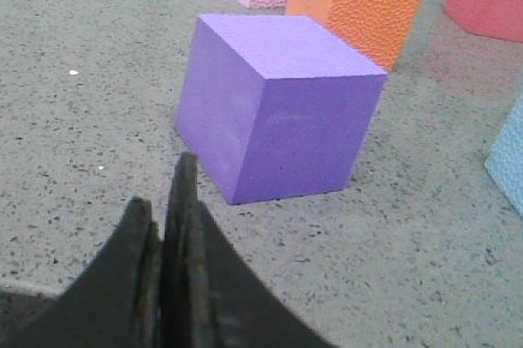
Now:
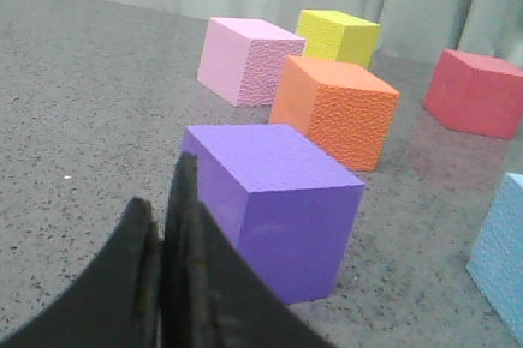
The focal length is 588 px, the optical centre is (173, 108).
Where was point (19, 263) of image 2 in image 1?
[25, 153]
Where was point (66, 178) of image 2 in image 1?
[72, 73]
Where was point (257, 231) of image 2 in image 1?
[273, 119]
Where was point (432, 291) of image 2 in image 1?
[448, 186]
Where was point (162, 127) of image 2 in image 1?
[171, 27]
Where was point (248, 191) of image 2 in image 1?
[264, 77]
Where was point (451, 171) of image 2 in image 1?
[470, 73]
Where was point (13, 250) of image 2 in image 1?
[19, 140]
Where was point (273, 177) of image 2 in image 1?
[291, 64]
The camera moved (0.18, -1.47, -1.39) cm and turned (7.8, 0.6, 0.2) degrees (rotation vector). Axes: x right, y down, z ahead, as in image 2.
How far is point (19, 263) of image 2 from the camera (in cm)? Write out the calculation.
Match in image 1: (25, 153)
Lens distortion: small
Without the rotation = (25, 153) rotated by (-7.8, -0.6, -0.2) degrees = (16, 236)
Disparity in y = 236 − 263 = -27 px
Pixels from centre = 236 − 108 = 128 px
Depth = (focal length × move down − pixels from centre × move ahead) ÷ disparity = (588 × (-1.47) − 128 × (-1.39)) ÷ (-27) = (-864.36 − (-177.92)) ÷ (-27) = -686.44 ÷ (-27) = 25.4 cm
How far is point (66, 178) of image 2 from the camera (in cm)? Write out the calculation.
Match in image 1: (72, 73)
Lens distortion: small
Without the rotation = (72, 73) rotated by (-7.8, -0.6, -0.2) degrees = (66, 154)
Disparity in y = 154 − 178 = -24 px
Pixels from centre = 154 − 108 = 46 px
Depth = (focal length × move down − pixels from centre × move ahead) ÷ disparity = (588 × (-1.47) − 46 × (-1.39)) ÷ (-24) = (-864.36 − (-63.94)) ÷ (-24) = -800.42 ÷ (-24) = 33.4 cm
